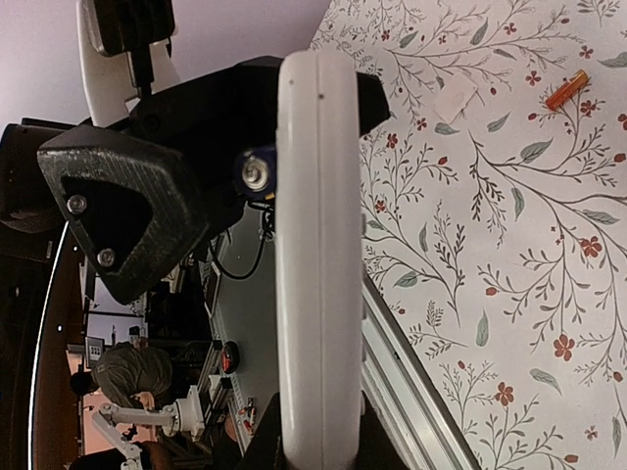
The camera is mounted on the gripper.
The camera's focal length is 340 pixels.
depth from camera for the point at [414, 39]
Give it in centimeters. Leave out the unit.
34.5
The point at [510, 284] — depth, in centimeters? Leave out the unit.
23.1
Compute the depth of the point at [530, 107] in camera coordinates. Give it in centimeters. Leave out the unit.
22.4
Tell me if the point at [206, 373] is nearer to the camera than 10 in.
No.
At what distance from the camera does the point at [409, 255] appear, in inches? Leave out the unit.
12.9
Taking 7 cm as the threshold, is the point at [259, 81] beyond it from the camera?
Yes.
